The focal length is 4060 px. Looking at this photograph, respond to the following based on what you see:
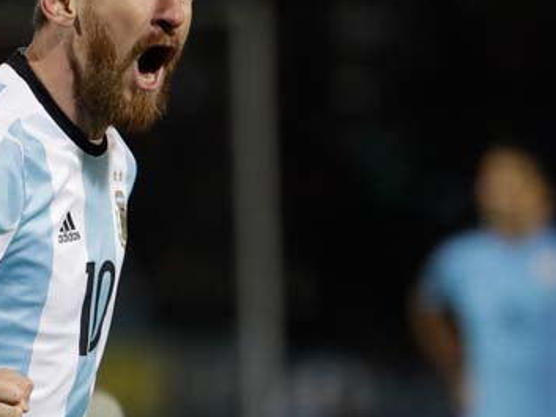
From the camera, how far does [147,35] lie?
6.65 m

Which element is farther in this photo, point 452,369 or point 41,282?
point 452,369

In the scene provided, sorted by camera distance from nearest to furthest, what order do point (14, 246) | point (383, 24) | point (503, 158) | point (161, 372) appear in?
point (14, 246) < point (503, 158) < point (161, 372) < point (383, 24)

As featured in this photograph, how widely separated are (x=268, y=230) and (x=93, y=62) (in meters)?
15.7

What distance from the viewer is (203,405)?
2154cm

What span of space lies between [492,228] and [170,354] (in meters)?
5.37

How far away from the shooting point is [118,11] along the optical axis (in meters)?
6.64

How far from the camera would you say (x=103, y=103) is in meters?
6.75

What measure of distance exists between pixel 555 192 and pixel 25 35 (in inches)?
128

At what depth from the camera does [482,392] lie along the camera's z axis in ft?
52.5

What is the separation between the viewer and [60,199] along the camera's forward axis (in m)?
6.63

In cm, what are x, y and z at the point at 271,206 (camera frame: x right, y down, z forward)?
(-4, -1, 2282)

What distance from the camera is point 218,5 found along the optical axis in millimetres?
23035

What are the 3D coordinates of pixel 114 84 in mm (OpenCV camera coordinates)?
(-271, -206, 6704)

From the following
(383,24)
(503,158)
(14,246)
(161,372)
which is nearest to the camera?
(14,246)

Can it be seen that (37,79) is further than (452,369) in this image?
No

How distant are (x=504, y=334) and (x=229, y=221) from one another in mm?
6397

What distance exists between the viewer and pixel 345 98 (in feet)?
85.7

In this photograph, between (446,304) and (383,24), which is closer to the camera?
(446,304)

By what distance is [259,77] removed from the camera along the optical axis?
22875 mm

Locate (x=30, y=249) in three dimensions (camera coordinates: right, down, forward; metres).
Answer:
(-0.40, 0.07, 6.50)

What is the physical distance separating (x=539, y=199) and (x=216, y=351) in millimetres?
6033

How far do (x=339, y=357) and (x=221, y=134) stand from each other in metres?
1.41
